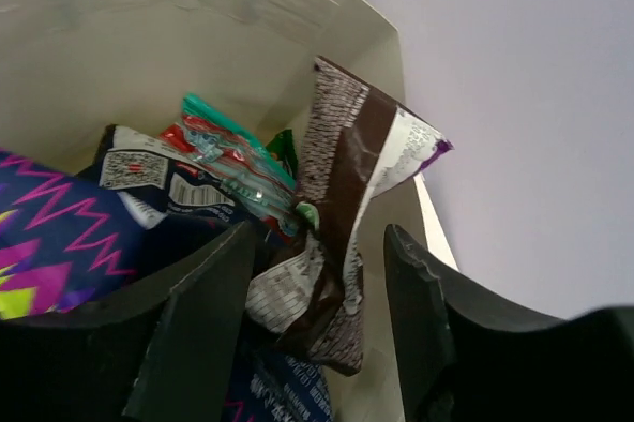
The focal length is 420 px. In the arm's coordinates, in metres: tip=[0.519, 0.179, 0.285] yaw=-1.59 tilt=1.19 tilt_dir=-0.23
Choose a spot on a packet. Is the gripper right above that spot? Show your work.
Packet: pixel (367, 144)
Going straight down, the gripper lands at: (317, 233)
Error right in the picture ≈ 0.003 m
Error up in the picture ≈ 0.024 m
Picture right, in the arm's axes = (cos(yaw), sin(yaw)) = (cos(-1.59), sin(-1.59)) = (-0.019, -1.000)
Picture up, in the arm's axes = (-sin(yaw), cos(yaw)) = (1.000, -0.019)
Move = error right × picture right + error up × picture up = 0.003 × (-0.019, -1.000) + 0.024 × (1.000, -0.019) = (0.024, -0.003) m
Target = tip + move = (0.519, 0.179) + (0.024, -0.003) = (0.543, 0.176) m
Distance to move = √(0.024² + (-0.003)²) = 0.024 m
Lined up (within 0.02 m)? 0.024 ≥ 0.02, so no
